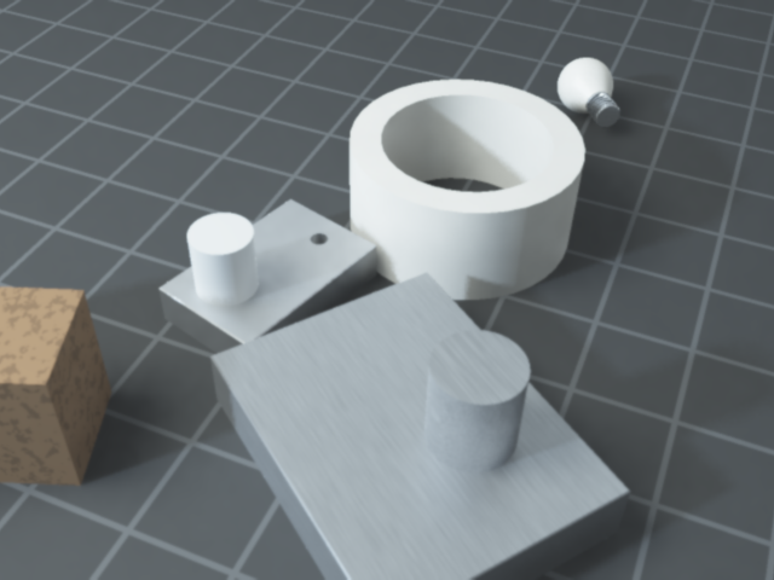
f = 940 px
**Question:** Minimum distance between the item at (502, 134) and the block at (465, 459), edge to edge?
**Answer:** 1 cm

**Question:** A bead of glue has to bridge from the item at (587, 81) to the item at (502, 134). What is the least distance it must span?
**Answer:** 5 cm

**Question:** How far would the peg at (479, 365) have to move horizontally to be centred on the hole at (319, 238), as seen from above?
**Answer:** 13 cm

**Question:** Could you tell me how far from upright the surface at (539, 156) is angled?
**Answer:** 0 degrees

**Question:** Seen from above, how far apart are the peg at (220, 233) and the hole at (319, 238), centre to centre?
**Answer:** 5 cm

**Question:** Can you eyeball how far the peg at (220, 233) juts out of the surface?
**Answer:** 3 cm

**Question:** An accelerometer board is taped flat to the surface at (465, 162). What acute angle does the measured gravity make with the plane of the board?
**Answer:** 0 degrees

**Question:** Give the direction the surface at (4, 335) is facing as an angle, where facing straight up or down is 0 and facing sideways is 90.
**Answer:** 0 degrees

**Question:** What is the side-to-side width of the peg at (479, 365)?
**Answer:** 3 cm

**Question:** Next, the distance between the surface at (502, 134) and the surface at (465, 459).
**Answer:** 19 cm

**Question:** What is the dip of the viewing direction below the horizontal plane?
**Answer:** 43 degrees

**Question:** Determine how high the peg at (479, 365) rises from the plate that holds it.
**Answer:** 3 cm

